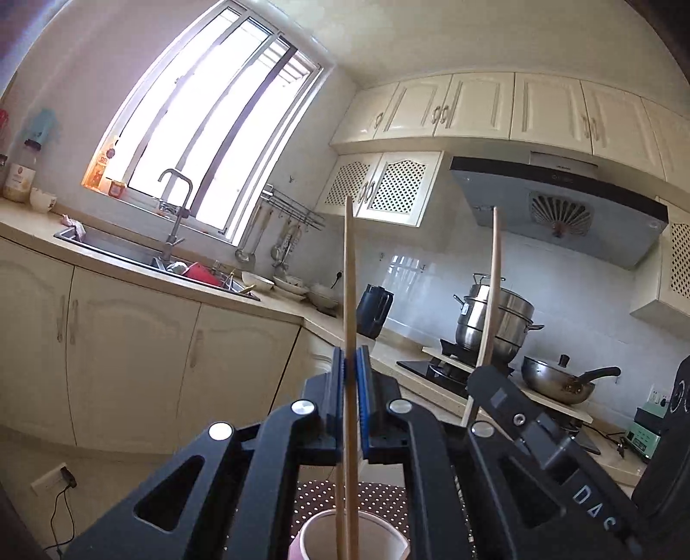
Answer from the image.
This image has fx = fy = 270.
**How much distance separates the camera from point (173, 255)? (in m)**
Point (173, 255) sits about 1.035 metres away.

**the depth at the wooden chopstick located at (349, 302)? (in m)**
0.138 metres, roughly.

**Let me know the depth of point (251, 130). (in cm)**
Maybe 129.6 centimetres.

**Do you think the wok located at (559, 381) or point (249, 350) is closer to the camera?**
The wok located at (559, 381), by the look of it.

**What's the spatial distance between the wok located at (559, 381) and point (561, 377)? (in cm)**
They're about 1.4 centimetres apart.

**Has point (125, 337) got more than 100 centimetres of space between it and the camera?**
No

